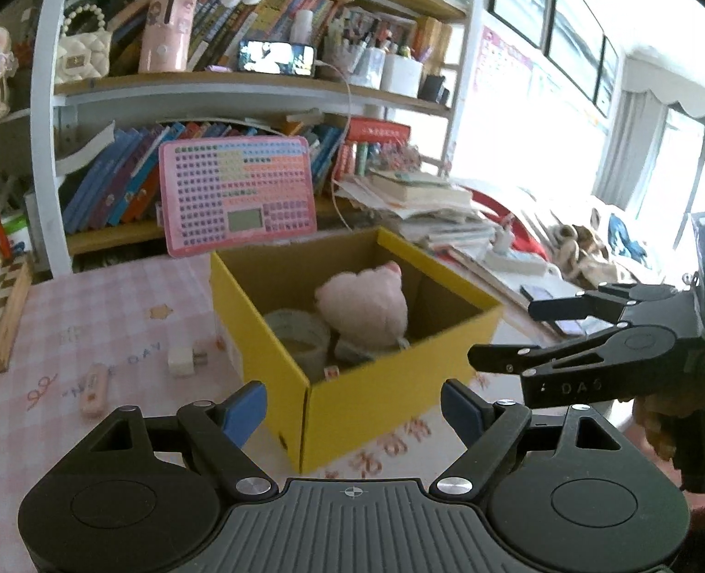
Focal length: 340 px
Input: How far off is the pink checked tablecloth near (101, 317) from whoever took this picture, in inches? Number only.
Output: 15.4
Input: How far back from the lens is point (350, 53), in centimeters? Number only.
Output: 59.8
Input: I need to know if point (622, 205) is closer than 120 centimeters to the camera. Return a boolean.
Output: false
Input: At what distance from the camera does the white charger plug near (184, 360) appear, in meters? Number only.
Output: 0.329
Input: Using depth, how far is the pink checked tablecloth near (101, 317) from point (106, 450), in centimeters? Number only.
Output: 43.6
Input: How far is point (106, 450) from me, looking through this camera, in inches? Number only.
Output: 2.6
